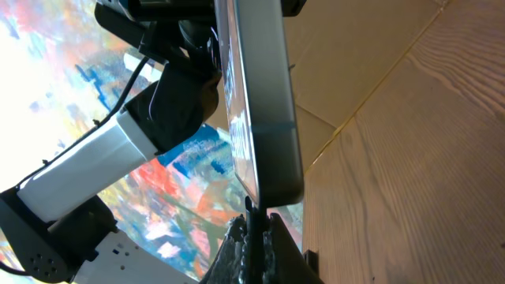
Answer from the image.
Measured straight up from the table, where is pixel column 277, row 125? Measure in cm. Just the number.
27.0
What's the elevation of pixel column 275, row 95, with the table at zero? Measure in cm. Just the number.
27.3
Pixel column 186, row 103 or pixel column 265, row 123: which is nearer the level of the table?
pixel column 265, row 123
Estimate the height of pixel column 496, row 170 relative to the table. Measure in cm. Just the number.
0.0
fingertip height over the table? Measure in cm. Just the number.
25.3
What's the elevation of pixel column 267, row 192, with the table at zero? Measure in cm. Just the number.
26.6
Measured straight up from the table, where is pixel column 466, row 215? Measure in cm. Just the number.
0.0
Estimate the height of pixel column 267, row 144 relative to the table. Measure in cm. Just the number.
27.0
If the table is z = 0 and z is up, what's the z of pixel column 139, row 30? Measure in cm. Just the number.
39.2
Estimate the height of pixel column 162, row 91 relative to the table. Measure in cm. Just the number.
34.4
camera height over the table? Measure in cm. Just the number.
27.5
